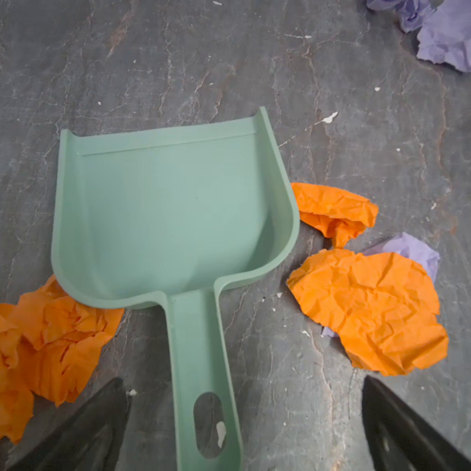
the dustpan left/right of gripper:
Left
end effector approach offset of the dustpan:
4.4 inches
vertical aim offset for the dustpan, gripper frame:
Up by 0.9 inches
